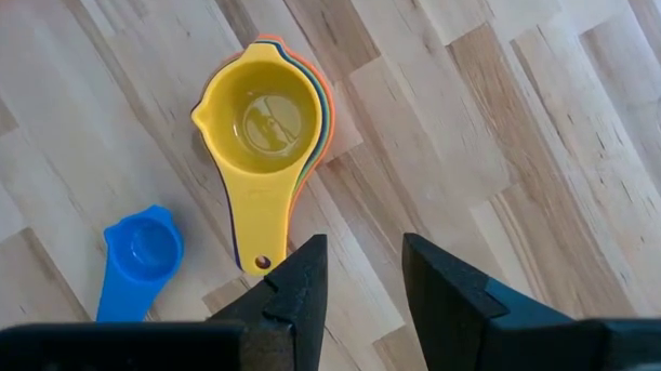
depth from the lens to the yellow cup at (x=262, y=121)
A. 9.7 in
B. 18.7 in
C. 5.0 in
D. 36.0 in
A
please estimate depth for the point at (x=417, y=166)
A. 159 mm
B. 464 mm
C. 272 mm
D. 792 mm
C
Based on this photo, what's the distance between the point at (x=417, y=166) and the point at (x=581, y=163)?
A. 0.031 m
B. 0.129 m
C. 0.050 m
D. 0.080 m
B
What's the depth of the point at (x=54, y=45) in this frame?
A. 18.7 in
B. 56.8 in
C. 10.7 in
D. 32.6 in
C
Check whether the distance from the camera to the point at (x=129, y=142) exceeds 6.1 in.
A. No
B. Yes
B
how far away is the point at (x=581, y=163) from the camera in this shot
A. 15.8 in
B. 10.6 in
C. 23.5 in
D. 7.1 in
B
